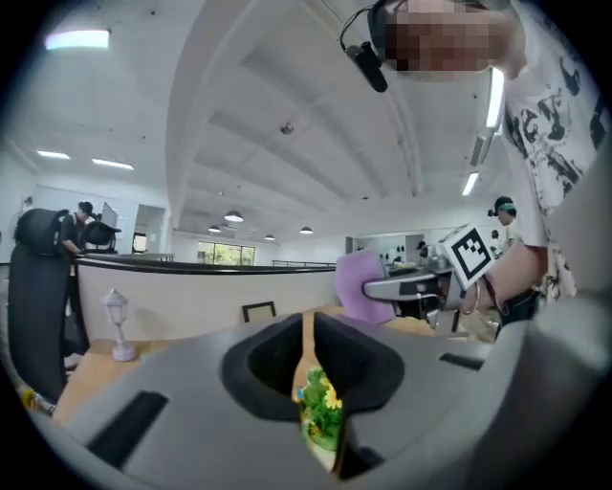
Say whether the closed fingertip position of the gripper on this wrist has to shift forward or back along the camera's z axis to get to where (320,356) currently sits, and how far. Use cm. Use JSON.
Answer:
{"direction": "back", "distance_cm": 2.2}

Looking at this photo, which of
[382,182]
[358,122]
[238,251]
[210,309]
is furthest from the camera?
[238,251]

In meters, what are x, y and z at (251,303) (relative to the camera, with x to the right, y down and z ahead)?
(-0.236, 0.266, 0.572)

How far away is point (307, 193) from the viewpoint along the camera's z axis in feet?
16.954

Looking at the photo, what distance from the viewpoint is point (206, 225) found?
536.7 centimetres

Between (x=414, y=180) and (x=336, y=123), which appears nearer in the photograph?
(x=336, y=123)

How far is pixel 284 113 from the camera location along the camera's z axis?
2116mm

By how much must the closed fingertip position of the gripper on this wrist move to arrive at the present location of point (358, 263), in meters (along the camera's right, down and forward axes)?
(0.079, -0.017, 0.125)

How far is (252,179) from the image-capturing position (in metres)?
4.083

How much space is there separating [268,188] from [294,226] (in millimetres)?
2621

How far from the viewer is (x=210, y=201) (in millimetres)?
4765

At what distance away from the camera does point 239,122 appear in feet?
7.511

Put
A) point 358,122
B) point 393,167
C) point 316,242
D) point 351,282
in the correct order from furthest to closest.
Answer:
1. point 316,242
2. point 393,167
3. point 358,122
4. point 351,282

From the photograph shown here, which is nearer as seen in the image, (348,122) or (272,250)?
(348,122)

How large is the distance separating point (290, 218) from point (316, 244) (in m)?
1.776

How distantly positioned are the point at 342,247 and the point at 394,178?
3291 millimetres

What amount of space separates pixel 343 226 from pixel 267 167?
383.9 cm

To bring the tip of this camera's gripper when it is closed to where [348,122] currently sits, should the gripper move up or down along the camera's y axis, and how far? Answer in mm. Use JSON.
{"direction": "up", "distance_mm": 2369}

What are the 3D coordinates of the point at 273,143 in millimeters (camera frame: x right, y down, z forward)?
(-785, -2321, 2923)

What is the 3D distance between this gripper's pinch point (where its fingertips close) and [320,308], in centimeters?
85.0

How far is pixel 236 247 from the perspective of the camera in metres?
5.830

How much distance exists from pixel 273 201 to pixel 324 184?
220.6 cm

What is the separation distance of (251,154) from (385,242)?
557.9cm

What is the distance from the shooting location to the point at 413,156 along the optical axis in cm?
249.1

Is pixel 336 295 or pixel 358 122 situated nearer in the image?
pixel 336 295

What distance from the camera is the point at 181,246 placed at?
4.579 metres

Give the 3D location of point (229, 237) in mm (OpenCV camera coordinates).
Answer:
(-3373, -200, 5886)
